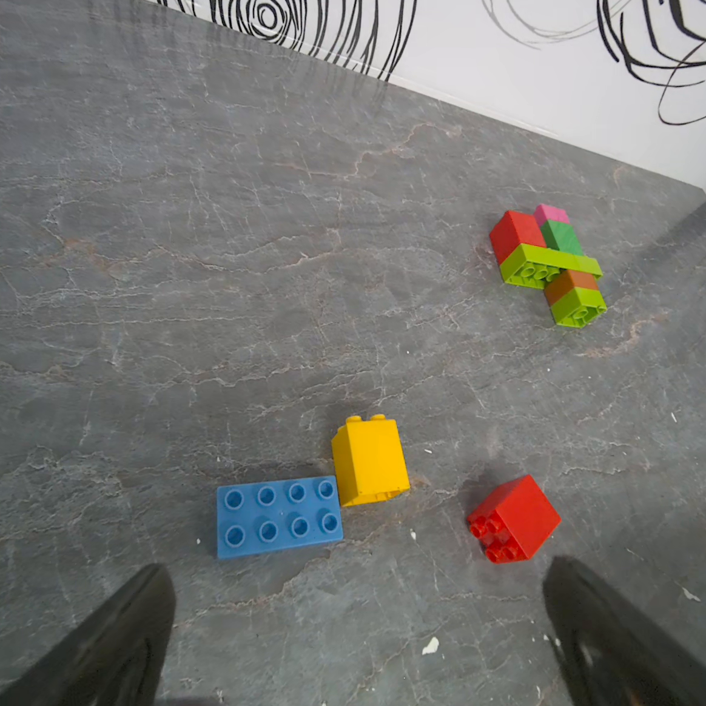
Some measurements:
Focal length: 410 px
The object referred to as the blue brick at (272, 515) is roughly 6 centimeters long.
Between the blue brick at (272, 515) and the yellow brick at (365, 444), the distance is 6 centimeters.
